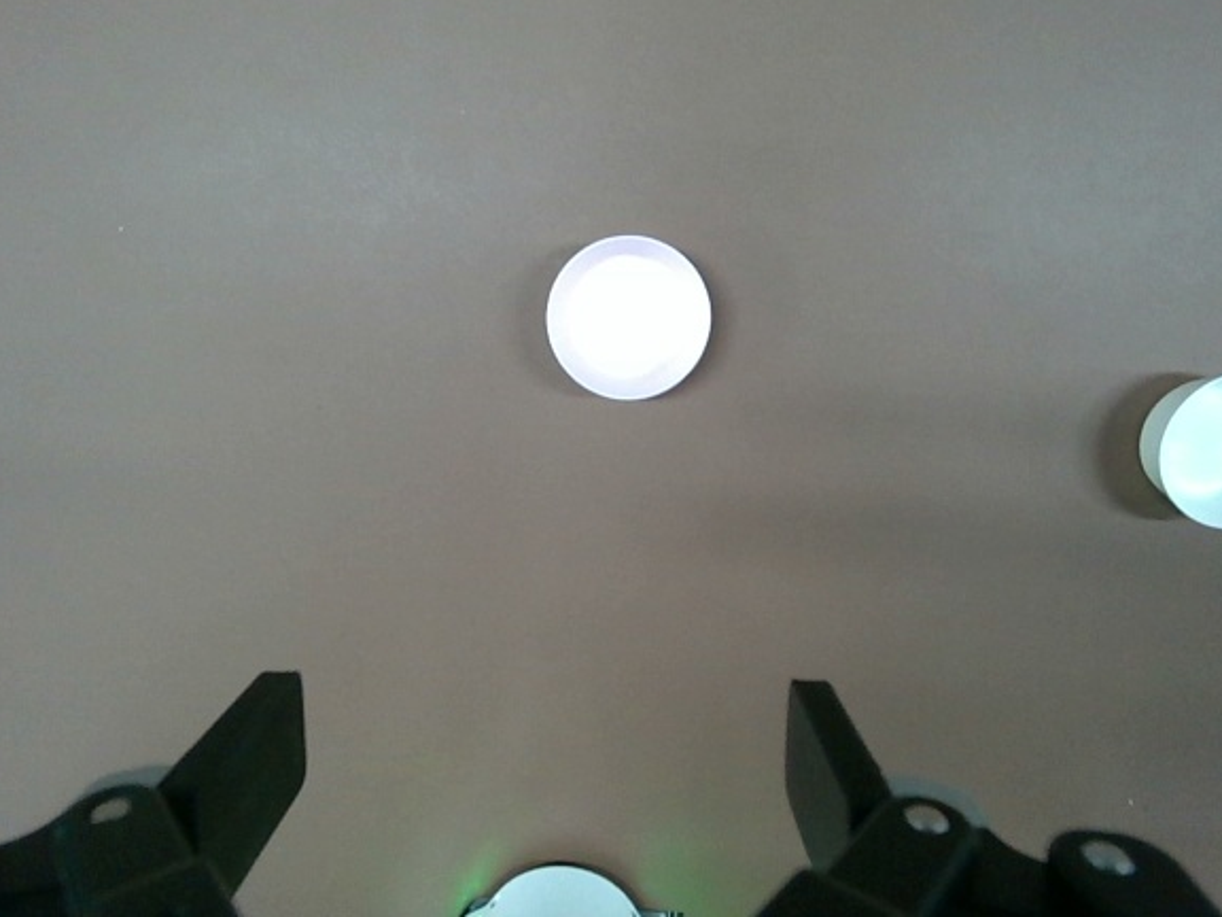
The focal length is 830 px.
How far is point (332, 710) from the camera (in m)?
0.707
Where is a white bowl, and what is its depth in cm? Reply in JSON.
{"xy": [1208, 434], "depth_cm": 61.8}
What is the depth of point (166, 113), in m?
0.630
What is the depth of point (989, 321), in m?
0.636
